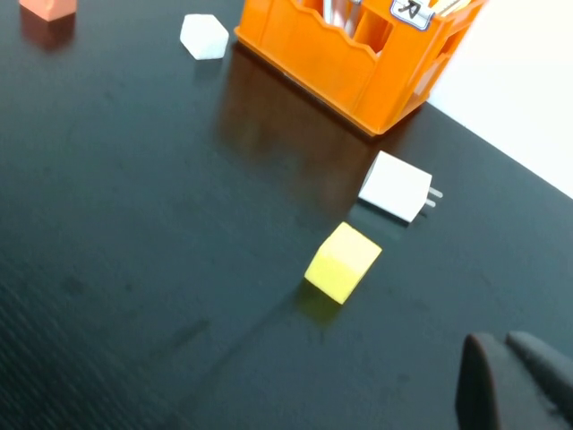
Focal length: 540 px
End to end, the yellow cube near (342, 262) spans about 0.051 m.
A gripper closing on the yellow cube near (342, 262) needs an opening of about 0.037 m.
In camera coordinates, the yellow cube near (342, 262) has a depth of 0.378 m.
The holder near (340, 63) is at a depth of 0.544 m.
